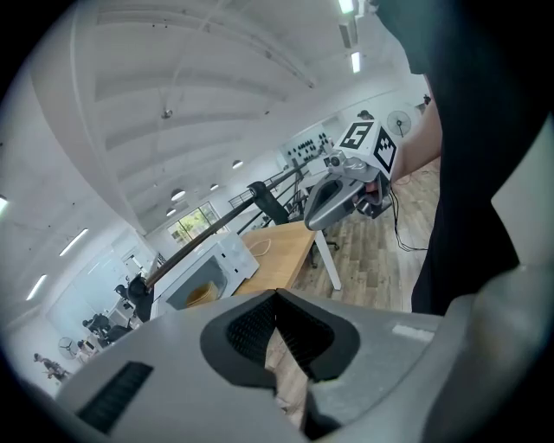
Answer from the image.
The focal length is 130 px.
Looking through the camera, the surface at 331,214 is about 177 millimeters away.
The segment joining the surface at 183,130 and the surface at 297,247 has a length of 4526 millimeters.
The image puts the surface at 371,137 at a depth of 132 millimeters.
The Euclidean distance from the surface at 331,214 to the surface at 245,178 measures 5986 millimeters.
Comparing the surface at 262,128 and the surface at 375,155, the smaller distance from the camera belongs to the surface at 375,155.
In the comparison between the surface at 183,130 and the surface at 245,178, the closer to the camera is the surface at 183,130.
